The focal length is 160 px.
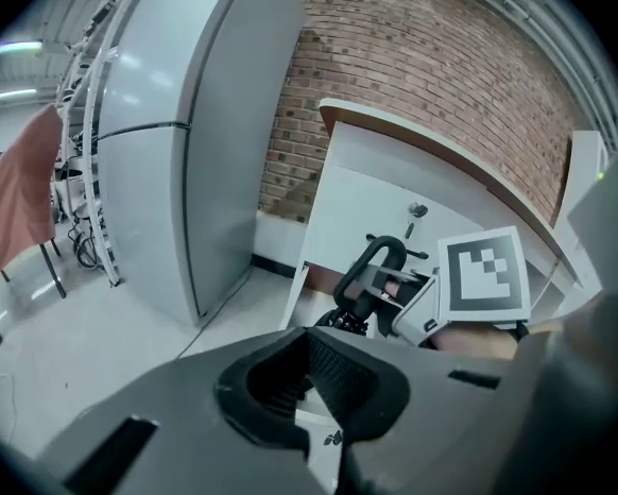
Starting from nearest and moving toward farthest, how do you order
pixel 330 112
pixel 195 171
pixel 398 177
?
pixel 330 112 < pixel 398 177 < pixel 195 171

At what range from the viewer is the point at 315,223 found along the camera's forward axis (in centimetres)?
27.2

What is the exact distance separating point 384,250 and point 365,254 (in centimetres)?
10.2

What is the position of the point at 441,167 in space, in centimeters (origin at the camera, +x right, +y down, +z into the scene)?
(24.5, -14.7, 23.2)

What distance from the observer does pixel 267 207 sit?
35.58 inches

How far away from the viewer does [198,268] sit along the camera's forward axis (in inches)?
18.57

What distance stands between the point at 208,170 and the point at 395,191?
1.556ft

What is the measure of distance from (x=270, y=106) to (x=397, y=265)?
79.1 cm

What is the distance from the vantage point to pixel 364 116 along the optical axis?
7.51 inches

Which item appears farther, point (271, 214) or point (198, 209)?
point (271, 214)

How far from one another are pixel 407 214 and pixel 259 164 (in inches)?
27.00

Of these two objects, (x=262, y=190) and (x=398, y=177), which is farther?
(x=262, y=190)

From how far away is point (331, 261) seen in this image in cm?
29.7

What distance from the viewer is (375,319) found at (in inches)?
16.91

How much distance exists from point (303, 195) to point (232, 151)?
17.64 inches

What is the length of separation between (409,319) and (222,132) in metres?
0.586

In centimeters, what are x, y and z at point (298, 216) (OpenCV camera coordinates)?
(-5.6, -17.8, 89.4)

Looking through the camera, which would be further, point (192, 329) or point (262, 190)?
point (262, 190)

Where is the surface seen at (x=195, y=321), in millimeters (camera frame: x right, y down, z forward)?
(-436, 288, 508)

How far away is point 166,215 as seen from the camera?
0.306m

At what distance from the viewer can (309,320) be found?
1.317 ft

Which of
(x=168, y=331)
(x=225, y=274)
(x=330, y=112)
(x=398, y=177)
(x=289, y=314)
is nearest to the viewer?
(x=330, y=112)

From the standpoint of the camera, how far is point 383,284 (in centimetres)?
15.7
